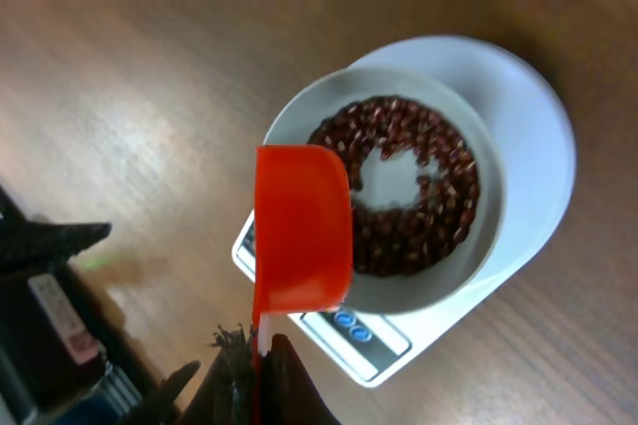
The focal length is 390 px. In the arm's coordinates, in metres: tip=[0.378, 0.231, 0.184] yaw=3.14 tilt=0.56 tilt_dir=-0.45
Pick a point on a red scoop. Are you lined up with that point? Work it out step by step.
Red scoop: at (301, 224)
Where the gripper would land: (390, 231)
Gap right in the picture ≈ -0.001 m
Gap up in the picture ≈ 0.027 m
Picture right, in the arm's axes = (cos(yaw), sin(yaw)) = (cos(3.14), sin(3.14)) = (-1.000, 0.002)
Picture up, in the arm's axes = (-sin(yaw), cos(yaw)) = (-0.002, -1.000)
Move = gap right × picture right + gap up × picture up = -0.001 × (-1.000, 0.002) + 0.027 × (-0.002, -1.000) = (0.001, -0.027) m
New position = tip + move = (0.378, 0.231) + (0.001, -0.027) = (0.379, 0.204) m
Distance to move = √(0.001² + (-0.027)²) = 0.027 m
Lined up (within 0.02 m)? 0.027 ≥ 0.02, so no
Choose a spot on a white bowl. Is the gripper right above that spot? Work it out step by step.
White bowl: at (396, 178)
Where the gripper would land: (390, 231)
Gap right in the picture ≈ 0.000 m
Gap up in the picture ≈ 0.029 m
Picture right, in the arm's axes = (cos(yaw), sin(yaw)) = (cos(3.14), sin(3.14)) = (-1.000, 0.002)
Picture up, in the arm's axes = (-sin(yaw), cos(yaw)) = (-0.002, -1.000)
Move = gap right × picture right + gap up × picture up = 0.000 × (-1.000, 0.002) + 0.029 × (-0.002, -1.000) = (0.000, -0.029) m
New position = tip + move = (0.378, 0.231) + (0.000, -0.029) = (0.378, 0.202) m
Distance to move = √(0.000² + (-0.029)²) = 0.029 m
Lined up (within 0.02 m)? 0.029 ≥ 0.02, so no
